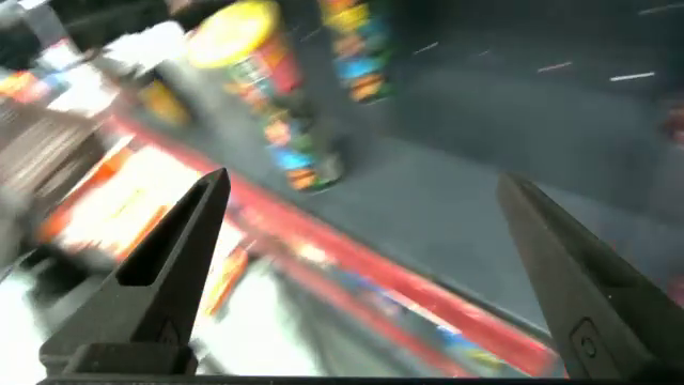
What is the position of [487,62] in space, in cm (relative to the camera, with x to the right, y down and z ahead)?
(19.2, -17.0, 45.3)

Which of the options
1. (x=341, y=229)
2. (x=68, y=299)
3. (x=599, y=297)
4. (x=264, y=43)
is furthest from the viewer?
(x=68, y=299)

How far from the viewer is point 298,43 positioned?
63.1 cm

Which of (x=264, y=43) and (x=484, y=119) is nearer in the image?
(x=264, y=43)

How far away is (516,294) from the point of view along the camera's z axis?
0.964 feet

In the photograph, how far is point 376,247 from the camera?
36.1cm

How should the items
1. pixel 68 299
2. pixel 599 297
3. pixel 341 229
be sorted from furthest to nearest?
pixel 68 299
pixel 341 229
pixel 599 297

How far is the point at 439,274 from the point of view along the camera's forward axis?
0.325m

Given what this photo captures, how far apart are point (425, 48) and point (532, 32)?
0.449ft

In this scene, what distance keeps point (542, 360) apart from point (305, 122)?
301mm

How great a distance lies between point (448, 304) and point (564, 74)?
11.90 inches

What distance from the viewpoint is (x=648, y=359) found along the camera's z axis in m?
0.063

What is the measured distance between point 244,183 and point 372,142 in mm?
178

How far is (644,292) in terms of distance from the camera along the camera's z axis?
7.5 centimetres

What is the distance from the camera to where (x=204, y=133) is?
1.848 feet

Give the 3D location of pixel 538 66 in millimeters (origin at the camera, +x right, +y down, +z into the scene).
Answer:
(240, -153, 422)

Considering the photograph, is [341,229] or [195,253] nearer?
[195,253]

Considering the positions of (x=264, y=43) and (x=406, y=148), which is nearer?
(x=264, y=43)

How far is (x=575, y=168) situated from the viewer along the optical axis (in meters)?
0.336

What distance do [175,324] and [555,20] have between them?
532 millimetres

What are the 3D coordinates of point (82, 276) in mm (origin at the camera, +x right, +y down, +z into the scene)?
(-412, 134, 555)

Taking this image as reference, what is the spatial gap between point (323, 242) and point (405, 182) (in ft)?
0.385

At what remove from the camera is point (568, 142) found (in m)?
0.353
